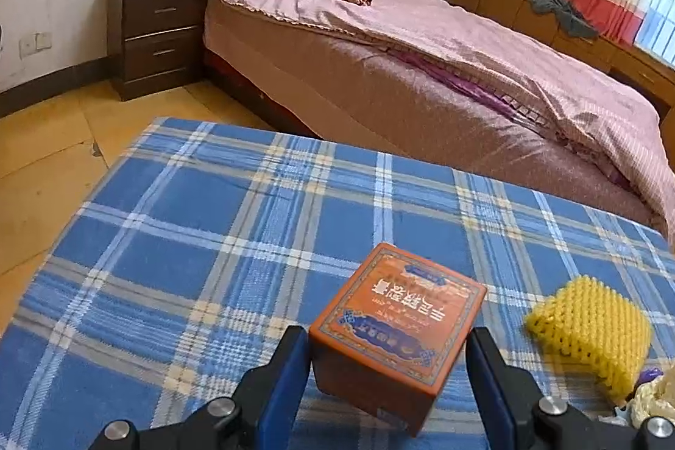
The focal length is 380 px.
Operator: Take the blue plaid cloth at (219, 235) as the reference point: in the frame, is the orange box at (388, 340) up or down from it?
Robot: down
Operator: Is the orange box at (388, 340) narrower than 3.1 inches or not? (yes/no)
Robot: Yes.
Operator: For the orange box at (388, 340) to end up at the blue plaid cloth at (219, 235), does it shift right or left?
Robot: left
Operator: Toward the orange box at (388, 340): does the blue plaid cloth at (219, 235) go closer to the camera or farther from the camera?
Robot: closer
